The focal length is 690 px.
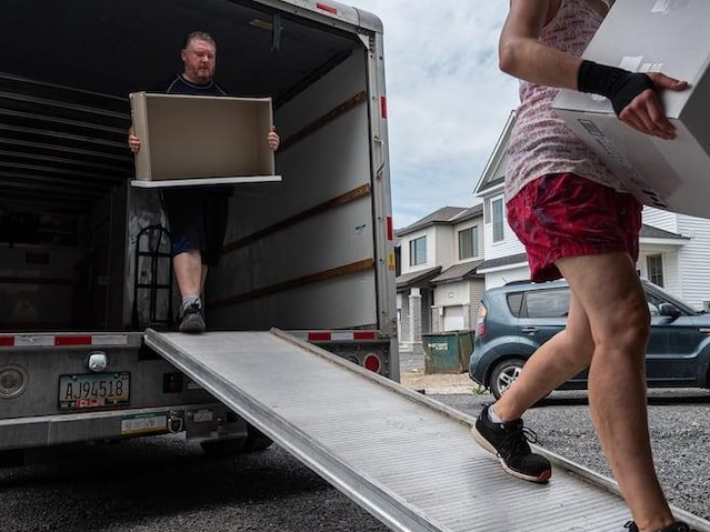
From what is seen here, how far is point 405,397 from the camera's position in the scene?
316 cm

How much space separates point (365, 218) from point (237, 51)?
6.09ft

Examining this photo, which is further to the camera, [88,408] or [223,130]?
[223,130]

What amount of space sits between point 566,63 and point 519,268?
1959 centimetres

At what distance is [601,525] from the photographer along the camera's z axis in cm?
199

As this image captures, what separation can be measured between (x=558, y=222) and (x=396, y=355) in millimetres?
2550

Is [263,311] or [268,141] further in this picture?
[263,311]

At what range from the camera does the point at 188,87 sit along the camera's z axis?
428 cm

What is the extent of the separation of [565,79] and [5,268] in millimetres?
7569

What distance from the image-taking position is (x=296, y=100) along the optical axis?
18.5 feet

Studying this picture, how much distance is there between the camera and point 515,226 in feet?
6.74

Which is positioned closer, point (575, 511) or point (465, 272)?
point (575, 511)

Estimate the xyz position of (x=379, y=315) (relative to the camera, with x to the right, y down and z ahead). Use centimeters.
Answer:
(16, 30, 427)

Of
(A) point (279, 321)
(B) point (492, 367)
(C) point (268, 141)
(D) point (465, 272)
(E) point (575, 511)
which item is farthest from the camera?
(D) point (465, 272)

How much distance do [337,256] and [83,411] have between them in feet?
6.57

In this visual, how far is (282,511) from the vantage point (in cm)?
361

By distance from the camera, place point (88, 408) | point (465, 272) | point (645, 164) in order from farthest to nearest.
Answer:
point (465, 272), point (88, 408), point (645, 164)

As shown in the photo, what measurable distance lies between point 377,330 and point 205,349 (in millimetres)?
1181

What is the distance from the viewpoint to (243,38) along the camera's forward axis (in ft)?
16.5

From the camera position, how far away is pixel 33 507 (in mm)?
3920

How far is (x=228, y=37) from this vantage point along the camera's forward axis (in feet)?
16.5

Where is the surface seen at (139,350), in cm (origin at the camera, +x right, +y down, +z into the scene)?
(-106, 41, 349)

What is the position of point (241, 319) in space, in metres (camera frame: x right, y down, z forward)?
(-1.00, 0.47, 6.22)
